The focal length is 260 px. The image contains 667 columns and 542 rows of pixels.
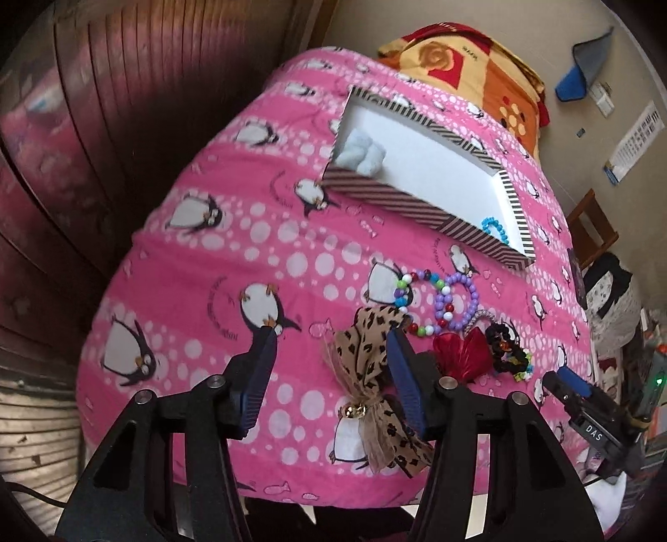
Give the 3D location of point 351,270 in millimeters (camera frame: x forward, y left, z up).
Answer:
(231, -19, 2)

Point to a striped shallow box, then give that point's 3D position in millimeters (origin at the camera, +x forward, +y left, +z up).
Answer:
[375,190], at (251, -47, 85)

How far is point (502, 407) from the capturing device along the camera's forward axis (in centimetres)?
6.3

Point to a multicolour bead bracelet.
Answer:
(401, 292)

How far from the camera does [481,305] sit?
0.874 ft

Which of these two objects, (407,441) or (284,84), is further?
(284,84)

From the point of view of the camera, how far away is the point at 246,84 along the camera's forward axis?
0.458 meters

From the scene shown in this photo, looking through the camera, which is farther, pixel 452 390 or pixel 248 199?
pixel 248 199

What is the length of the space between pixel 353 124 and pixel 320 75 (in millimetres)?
151

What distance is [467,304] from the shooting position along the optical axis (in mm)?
258

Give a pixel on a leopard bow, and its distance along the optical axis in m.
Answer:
[367, 367], 0.174 m

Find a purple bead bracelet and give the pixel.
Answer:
[457,298]

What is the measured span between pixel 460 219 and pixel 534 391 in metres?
0.261

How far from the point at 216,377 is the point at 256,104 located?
1.135 ft

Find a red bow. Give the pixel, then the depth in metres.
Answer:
[463,355], 0.209 metres

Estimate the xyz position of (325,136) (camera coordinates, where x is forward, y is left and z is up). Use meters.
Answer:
(0.299, 0.006, 0.177)

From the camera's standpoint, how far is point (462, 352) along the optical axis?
21.0cm

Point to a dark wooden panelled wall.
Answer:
[104,125]

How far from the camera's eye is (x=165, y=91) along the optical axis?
0.234 meters

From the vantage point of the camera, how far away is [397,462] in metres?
0.149

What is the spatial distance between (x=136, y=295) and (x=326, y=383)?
0.164m

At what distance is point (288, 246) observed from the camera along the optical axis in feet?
0.725

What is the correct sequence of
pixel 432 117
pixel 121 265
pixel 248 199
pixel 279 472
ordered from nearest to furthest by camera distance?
pixel 279 472
pixel 121 265
pixel 248 199
pixel 432 117
